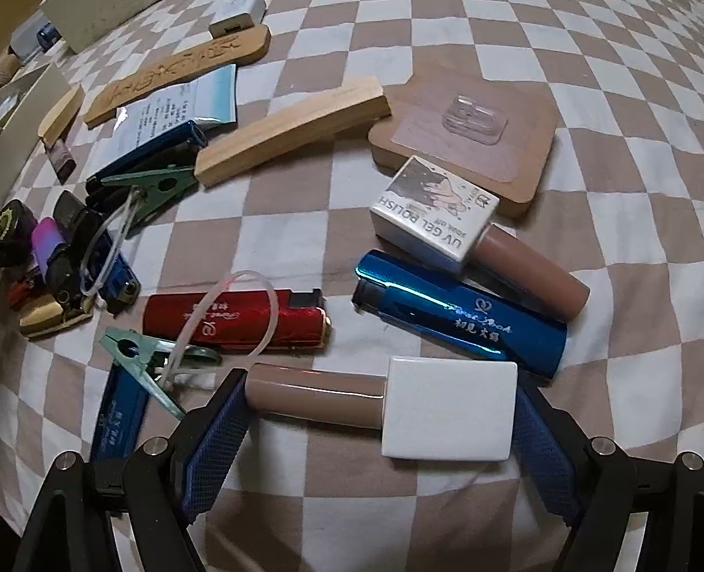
Prompt: Any idea how far the nail polish bottle at (382,397) is from the surface at (352,246)?
(A) 11.8 cm
(B) 6.4 cm
Response: B

Prompt: Which has the larger distance to the camera, the nail polish bottle at (382,397) or the surface at (352,246)?
(A) the surface at (352,246)
(B) the nail polish bottle at (382,397)
Response: A

Prompt: What's the distance between the shiny blue lighter at (463,323) and the surface at (234,227)?
(A) 25.1 cm
(B) 10.5 cm
(C) 38.8 cm
(D) 16.2 cm
Response: B

